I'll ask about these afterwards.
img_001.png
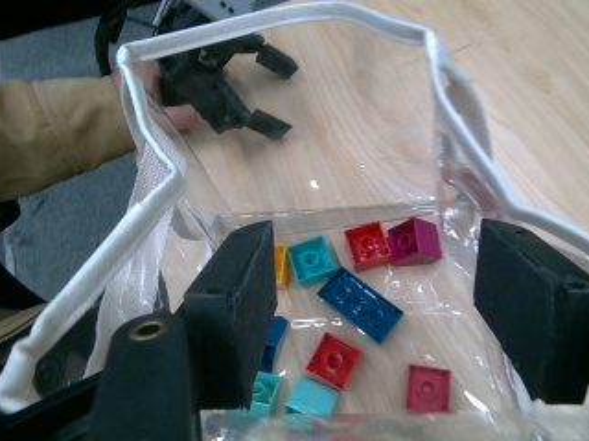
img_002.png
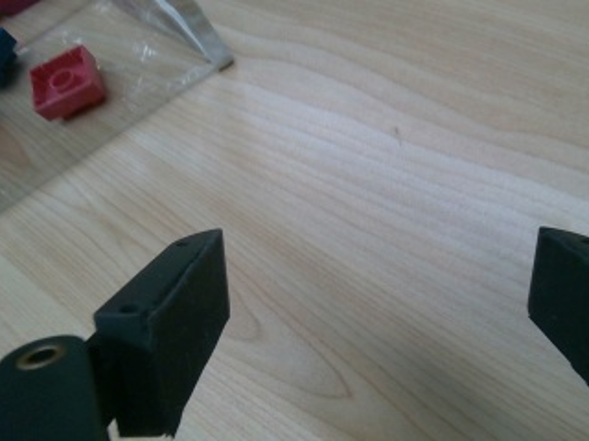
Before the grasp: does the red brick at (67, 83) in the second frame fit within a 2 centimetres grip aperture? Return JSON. {"result": false}
